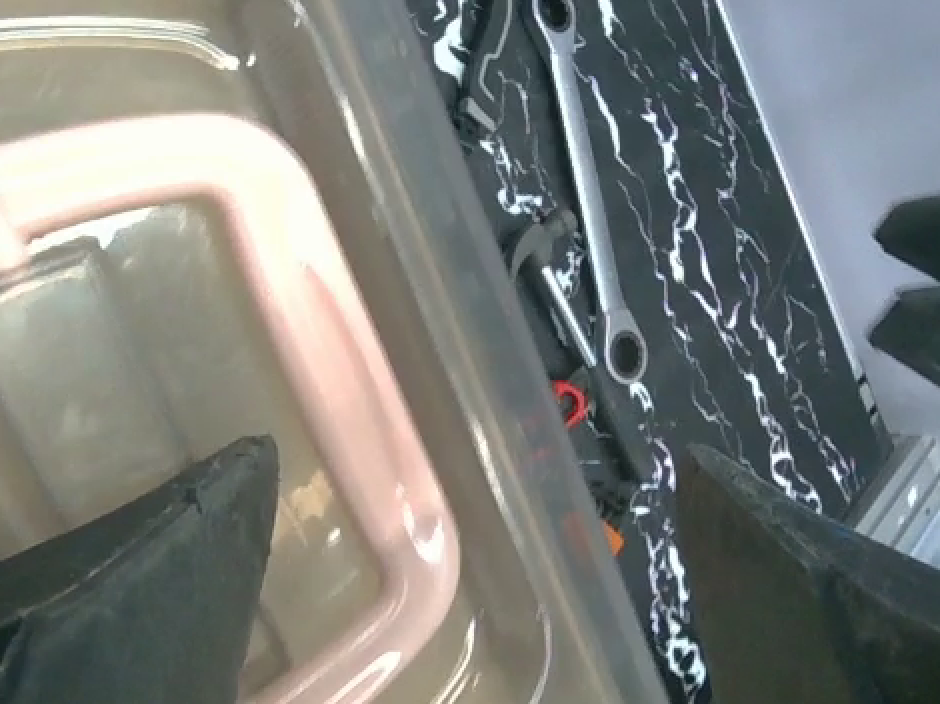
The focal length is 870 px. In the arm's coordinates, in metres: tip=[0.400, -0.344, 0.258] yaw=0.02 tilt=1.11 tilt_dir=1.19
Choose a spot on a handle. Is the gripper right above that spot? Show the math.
Handle: at (21, 189)
Going straight down, the gripper lands at: (389, 456)
Error right in the image: about -0.067 m
Error up in the image: about 0.041 m
Image right, in the arm's axes = (cos(yaw), sin(yaw)) = (cos(0.02), sin(0.02)) = (1.000, 0.020)
Image up, in the arm's axes = (-sin(yaw), cos(yaw)) = (-0.020, 1.000)
Move = error right * image right + error up * image up = -0.067 * (1.000, 0.020) + 0.041 * (-0.020, 1.000) = (-0.068, 0.040) m
New position = tip + move = (0.400, -0.344) + (-0.068, 0.040) = (0.332, -0.304) m
Length of the move = sqrt((-0.068)^2 + 0.040^2) = 0.079 m
Lined up (within 0.02 m)? 0.079 >= 0.02, so no
